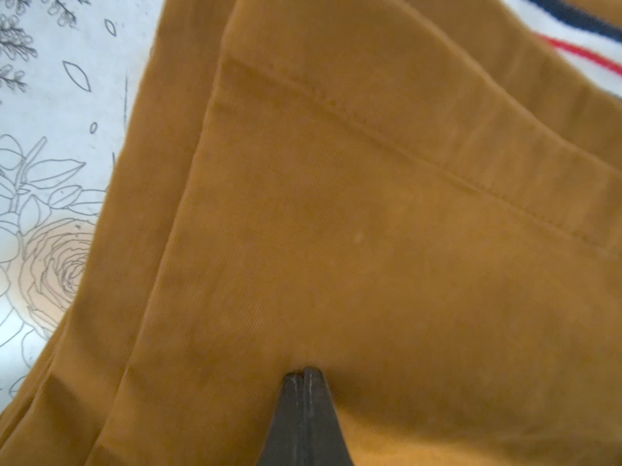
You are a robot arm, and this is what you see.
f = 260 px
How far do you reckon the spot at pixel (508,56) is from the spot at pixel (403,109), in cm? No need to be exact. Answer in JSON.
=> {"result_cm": 4}
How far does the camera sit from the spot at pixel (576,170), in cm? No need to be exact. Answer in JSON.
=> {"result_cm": 10}
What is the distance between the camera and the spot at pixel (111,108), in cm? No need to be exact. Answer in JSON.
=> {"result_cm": 8}
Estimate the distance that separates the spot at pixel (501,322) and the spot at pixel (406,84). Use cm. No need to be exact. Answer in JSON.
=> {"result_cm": 9}
